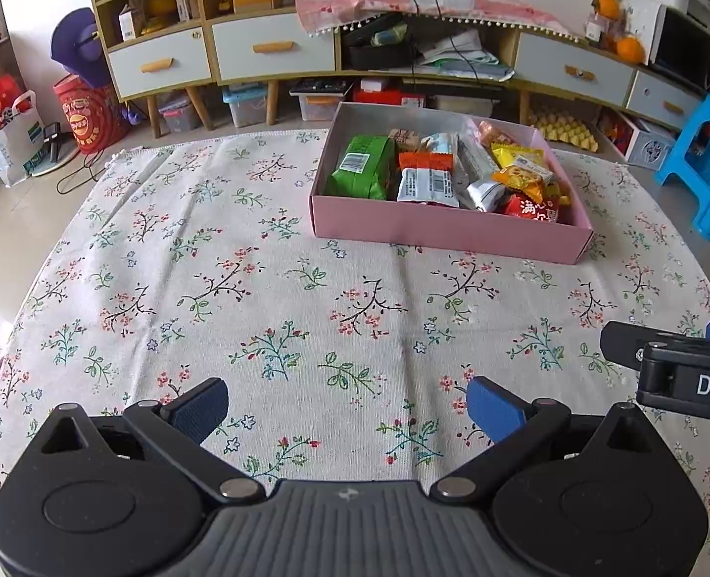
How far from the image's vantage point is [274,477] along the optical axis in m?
0.194

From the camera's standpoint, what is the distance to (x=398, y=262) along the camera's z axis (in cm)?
30.2

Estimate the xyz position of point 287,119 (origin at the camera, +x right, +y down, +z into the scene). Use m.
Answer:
(-0.226, -0.576, 1.147)

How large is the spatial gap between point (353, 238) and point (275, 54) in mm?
912

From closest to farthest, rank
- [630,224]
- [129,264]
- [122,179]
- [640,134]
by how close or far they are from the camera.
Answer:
1. [129,264]
2. [630,224]
3. [122,179]
4. [640,134]

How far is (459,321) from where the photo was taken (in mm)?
269

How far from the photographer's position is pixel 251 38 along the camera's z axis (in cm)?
86.5

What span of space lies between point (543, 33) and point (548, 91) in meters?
0.211

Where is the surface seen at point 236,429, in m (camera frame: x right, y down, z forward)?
(-0.075, 0.089, 0.213)

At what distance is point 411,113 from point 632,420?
0.410 metres

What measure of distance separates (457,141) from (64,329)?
0.430m

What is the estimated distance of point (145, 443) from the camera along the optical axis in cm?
7.1

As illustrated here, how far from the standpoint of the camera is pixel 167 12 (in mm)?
857

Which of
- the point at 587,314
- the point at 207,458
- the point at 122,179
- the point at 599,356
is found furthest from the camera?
the point at 122,179

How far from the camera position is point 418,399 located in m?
0.228

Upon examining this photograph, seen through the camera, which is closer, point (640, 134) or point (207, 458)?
point (207, 458)

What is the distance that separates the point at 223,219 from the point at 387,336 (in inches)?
7.75

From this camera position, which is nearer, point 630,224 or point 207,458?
point 207,458

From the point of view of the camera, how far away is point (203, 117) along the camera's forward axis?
109.6 cm

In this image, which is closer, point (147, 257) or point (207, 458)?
point (207, 458)

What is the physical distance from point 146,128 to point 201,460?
4.918ft

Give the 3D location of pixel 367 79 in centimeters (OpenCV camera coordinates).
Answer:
(4.1, -64.8, 101.2)

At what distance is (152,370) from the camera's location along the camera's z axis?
0.237m
